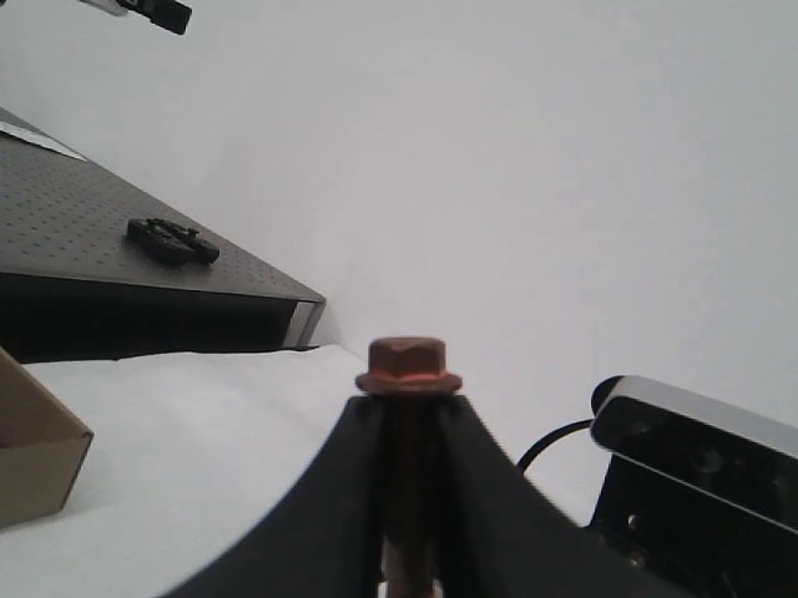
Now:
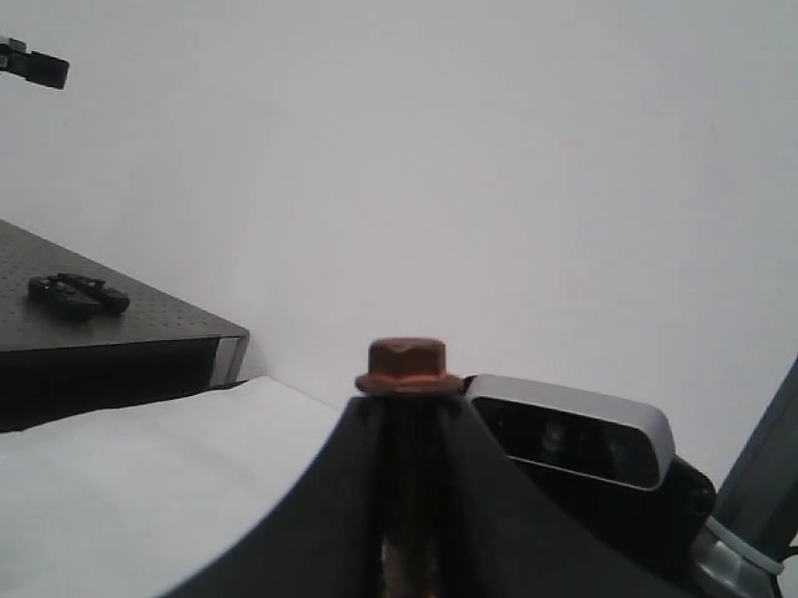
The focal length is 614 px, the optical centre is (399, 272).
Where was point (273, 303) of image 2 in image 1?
[352, 273]
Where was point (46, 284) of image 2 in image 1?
[145, 226]
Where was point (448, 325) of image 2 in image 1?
[531, 311]
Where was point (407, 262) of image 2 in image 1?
[494, 246]
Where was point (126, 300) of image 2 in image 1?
[216, 252]
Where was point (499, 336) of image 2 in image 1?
[584, 333]
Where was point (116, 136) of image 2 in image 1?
[218, 94]
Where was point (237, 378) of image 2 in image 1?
[309, 342]
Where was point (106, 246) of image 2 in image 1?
[196, 200]
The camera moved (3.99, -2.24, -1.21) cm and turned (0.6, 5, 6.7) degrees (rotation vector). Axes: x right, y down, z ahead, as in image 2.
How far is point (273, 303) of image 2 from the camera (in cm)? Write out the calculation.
Match in image 1: (352, 273)
Lens distortion: small
Without the rotation = (352, 273) rotated by (-0.6, -5, -6.7) degrees = (299, 288)
Shift in x = 299 - 273 = 26 px
Pixels from centre = 299 - 399 = -100 px
Depth = (focal length * move right - pixels from centre * move ahead) / shift = (614 * 3.99 - (-100) * (-1.21)) / 26 = (2449.86 - 121) / 26 = 2328.86 / 26 = 89.6 cm
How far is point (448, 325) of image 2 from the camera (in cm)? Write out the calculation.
Match in image 1: (531, 311)
Lens distortion: small
Without the rotation = (531, 311) rotated by (-0.6, -5, -6.7) degrees = (480, 304)
Shift in x = 480 - 448 = 32 px
Pixels from centre = 480 - 399 = 81 px
Depth = (focal length * move right - pixels from centre * move ahead) / shift = (614 * 3.99 - 81 * (-1.21)) / 32 = (2449.86 - (-98.01)) / 32 = 2547.87 / 32 = 79.6 cm
